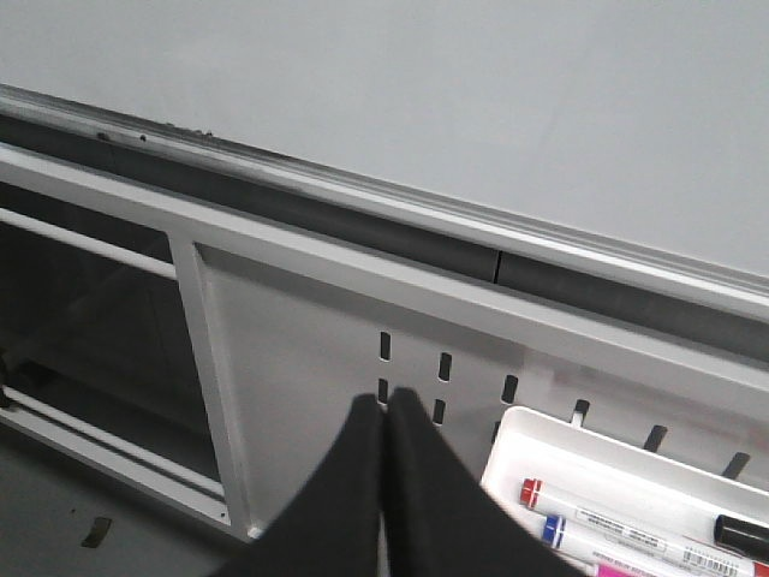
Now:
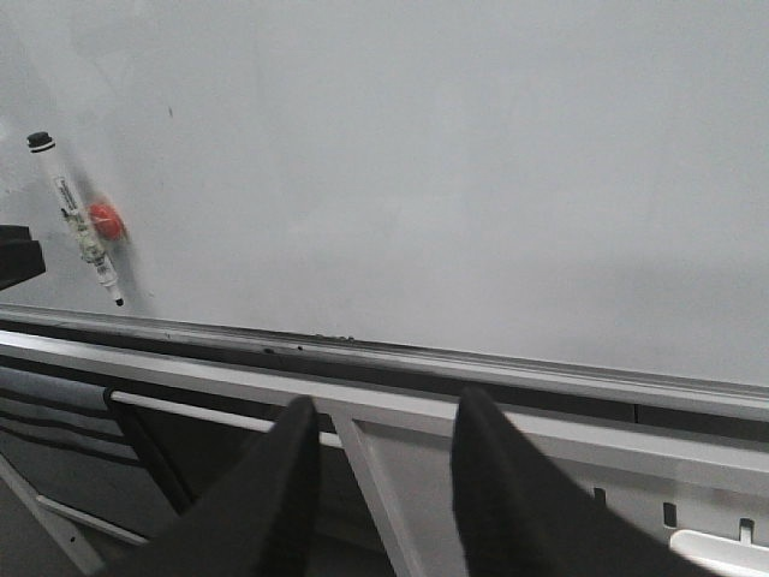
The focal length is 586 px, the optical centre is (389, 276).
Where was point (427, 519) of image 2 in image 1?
[258, 376]
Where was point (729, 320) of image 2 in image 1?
[638, 162]
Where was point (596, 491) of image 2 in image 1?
[444, 356]
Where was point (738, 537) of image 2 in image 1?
[570, 419]
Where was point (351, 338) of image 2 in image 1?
[210, 134]
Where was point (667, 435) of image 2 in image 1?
[532, 298]
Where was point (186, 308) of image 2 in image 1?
[4, 63]
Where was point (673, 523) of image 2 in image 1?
[510, 398]
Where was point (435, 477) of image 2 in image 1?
[277, 328]
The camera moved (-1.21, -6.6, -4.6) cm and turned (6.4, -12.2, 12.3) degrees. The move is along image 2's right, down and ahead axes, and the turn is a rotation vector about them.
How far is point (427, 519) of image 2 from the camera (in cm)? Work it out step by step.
In image 1: (258, 376)
Lens distortion: small
Corrected for the turn = (258, 376) rotated by (-6.4, 12.2, -12.3) degrees = (414, 455)
Shift in y = 455 − 519 = -64 px
Pixels from centre = 455 − 276 = 179 px
Depth = (focal length × move down − pixels from centre × move ahead) ÷ shift = (586 × (-6.6) − 179 × (-4.6)) ÷ (-64) = (-3867.6 − (-823.4)) ÷ (-64) = -3044.2 ÷ (-64) = 47.6 cm
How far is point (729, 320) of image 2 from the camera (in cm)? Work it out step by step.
In image 1: (638, 162)
Lens distortion: small
Corrected for the turn = (638, 162) rotated by (-6.4, 12.2, -12.3) degrees = (766, 150)
Shift in y = 150 − 320 = -170 px
Pixels from centre = 150 − 276 = -126 px
Depth = (focal length × move down − pixels from centre × move ahead) ÷ shift = (586 × (-6.6) − (-126) × (-4.6)) ÷ (-170) = (-3867.6 − 579.6) ÷ (-170) = -4447.2 ÷ (-170) = 26.2 cm
